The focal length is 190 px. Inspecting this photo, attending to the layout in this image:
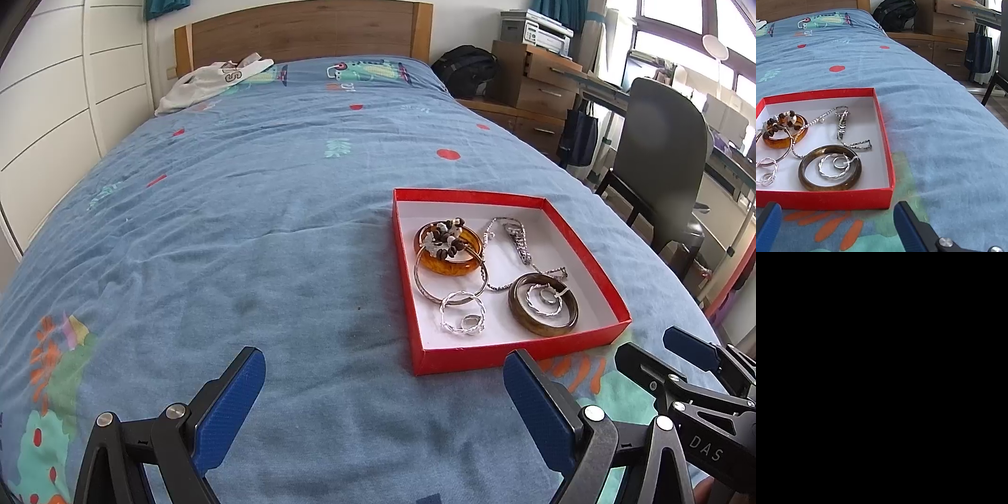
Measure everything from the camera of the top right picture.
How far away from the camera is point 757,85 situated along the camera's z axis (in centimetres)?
42.4

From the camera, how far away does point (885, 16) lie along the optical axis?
144.0 cm

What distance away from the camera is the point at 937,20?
1.436 meters

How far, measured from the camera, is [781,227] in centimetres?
15.3

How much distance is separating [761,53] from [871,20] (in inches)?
34.95

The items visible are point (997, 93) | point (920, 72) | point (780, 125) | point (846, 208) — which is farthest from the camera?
point (997, 93)

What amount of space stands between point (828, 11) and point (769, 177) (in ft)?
4.783

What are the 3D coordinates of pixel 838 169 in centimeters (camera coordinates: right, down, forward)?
(-5.2, 5.3, 22.6)

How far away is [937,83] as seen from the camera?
448mm

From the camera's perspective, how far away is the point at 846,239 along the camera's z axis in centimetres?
15.5

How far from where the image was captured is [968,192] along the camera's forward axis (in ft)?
0.657

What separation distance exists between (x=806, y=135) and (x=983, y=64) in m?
1.656

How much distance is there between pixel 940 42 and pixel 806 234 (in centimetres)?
174.3

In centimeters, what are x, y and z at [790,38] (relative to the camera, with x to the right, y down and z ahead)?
(-47.8, -51.2, 92.0)

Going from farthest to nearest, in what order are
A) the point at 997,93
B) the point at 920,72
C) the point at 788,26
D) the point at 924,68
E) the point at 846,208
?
the point at 997,93
the point at 788,26
the point at 924,68
the point at 920,72
the point at 846,208

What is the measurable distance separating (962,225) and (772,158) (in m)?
0.252

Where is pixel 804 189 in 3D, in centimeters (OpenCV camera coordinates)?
(-8.7, 7.2, 19.8)

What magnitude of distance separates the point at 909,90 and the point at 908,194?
244mm

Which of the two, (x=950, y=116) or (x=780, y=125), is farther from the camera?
(x=950, y=116)

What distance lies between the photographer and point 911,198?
19.3 centimetres

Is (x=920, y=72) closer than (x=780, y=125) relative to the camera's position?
No

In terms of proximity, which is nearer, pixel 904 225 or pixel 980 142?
pixel 904 225

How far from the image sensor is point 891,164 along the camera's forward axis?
188mm
